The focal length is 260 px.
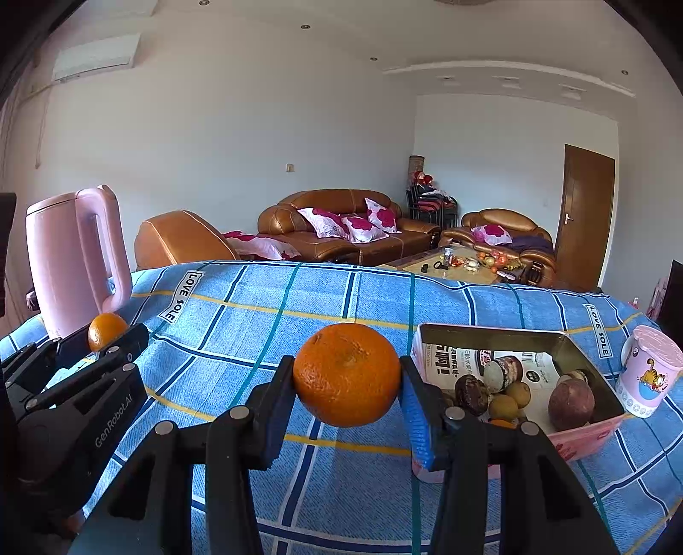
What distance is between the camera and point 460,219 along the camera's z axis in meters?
3.735

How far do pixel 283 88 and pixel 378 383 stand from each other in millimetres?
2982

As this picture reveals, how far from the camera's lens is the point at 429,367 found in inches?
9.97

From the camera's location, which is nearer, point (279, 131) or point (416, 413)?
point (416, 413)

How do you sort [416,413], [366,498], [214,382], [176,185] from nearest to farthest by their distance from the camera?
[416,413] < [366,498] < [214,382] < [176,185]

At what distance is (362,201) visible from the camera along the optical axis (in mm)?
3005

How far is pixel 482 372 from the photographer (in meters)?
0.244

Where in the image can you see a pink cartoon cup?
(649, 376)

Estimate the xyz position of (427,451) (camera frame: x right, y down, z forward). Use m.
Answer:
(0.024, 0.045, 0.062)

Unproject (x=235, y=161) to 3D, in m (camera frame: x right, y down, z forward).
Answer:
(-0.992, -1.210, 2.022)

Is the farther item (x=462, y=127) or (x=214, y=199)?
(x=462, y=127)

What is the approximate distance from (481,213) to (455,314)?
3711 mm

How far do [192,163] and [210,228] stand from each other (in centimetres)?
125.5

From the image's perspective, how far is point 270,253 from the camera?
4.435 feet

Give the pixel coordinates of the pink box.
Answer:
[593, 436]

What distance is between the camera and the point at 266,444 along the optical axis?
64 millimetres

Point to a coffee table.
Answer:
(455, 273)

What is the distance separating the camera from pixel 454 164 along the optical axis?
3.593m

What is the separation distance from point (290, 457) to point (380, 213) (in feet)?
9.915

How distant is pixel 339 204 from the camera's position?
108.43 inches
